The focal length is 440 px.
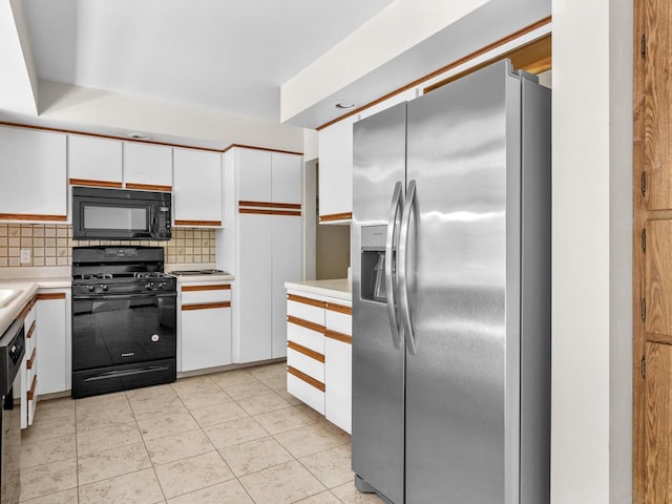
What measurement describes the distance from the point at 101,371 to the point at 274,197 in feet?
7.01

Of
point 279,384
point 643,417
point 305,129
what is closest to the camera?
point 643,417

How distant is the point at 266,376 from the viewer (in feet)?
13.2

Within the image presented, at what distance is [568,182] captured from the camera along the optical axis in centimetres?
145

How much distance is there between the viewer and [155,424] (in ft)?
9.67

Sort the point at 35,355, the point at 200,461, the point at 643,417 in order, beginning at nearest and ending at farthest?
1. the point at 643,417
2. the point at 200,461
3. the point at 35,355

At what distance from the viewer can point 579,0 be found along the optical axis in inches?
56.0

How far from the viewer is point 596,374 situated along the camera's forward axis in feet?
4.51

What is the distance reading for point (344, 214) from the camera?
10.4ft

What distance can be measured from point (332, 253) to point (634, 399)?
405cm

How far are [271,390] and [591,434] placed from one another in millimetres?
2696

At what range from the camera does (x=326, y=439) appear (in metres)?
2.72

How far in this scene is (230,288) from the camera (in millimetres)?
4168

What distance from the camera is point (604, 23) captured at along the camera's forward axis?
1360 millimetres

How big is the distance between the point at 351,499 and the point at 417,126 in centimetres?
173

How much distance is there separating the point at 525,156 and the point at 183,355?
11.2ft

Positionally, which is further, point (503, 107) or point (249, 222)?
point (249, 222)

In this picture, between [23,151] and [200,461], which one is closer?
[200,461]

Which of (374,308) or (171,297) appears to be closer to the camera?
(374,308)

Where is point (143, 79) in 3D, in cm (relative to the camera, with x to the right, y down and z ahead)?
(-144, -129, 328)

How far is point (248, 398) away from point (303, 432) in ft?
2.61

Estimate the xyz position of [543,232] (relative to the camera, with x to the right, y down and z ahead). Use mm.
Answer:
(745, -70, 1571)

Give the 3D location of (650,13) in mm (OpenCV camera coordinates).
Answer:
(1015, -771, 1412)
